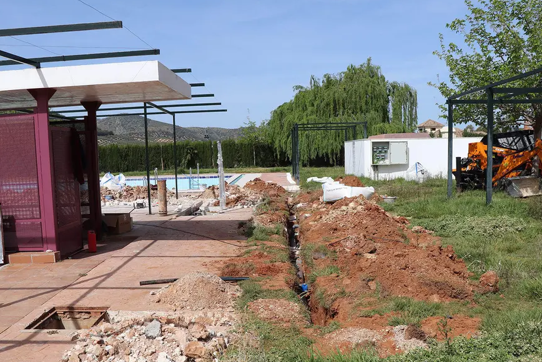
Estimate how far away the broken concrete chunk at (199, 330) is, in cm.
519.1
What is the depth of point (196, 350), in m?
4.727
